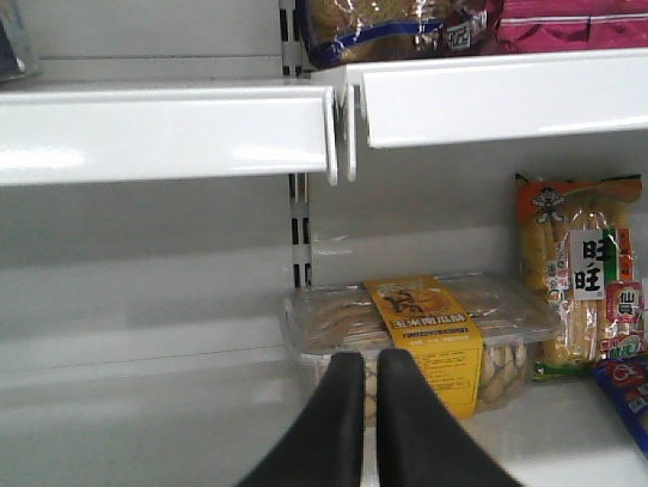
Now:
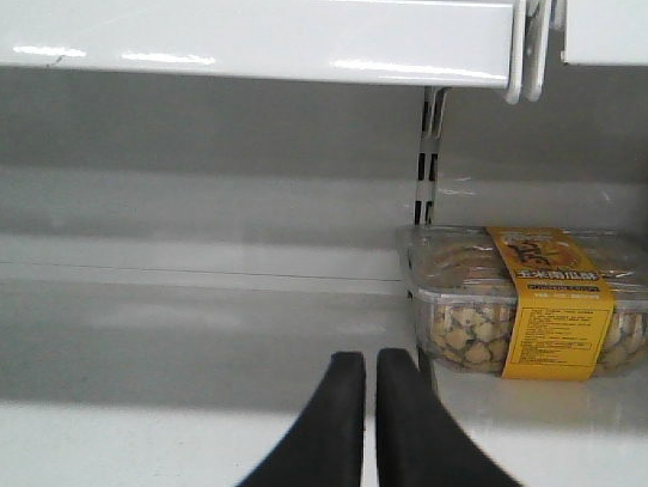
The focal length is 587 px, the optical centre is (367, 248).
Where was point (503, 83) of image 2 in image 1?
[323, 167]
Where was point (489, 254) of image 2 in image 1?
[367, 308]
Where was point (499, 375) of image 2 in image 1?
hidden
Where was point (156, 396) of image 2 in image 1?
out of view
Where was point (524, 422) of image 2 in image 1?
hidden
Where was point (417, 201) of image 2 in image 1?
[295, 265]
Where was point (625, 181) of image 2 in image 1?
[483, 224]
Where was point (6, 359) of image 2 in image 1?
out of view
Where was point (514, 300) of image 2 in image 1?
hidden
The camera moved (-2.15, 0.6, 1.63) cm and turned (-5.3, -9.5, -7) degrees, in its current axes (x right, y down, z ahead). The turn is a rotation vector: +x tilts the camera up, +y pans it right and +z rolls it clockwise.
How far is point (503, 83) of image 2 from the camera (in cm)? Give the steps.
In image 1: (323, 167)
Lens distortion: small
With the camera's turn undone = (323, 167) rotated by (5.3, 9.5, 7) degrees = (434, 112)
Parallax in x = 434 - 503 = -69 px
Pixels from centre = 434 - 367 = 67 px
Depth = (focal length * move right - pixels from centre * move ahead) / parallax = (587 * (-2.15) - 67 * 1.63) / (-69) = (-1262.05 - 109.21) / (-69) = -1371.26 / (-69) = 19.9 cm
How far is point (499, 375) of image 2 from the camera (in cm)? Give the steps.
In image 1: hidden, so can't triangulate
Depth ~ 50.0 cm
